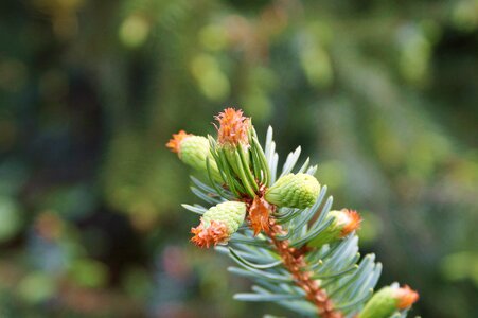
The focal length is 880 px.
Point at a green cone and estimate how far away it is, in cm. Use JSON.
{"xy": [294, 191], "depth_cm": 25.0}
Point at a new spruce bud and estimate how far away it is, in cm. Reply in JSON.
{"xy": [235, 152], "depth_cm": 25.8}
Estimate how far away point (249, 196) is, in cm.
26.7
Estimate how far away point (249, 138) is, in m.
0.260
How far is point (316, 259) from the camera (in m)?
0.286
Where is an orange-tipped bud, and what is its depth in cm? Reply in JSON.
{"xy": [218, 224], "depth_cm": 24.8}
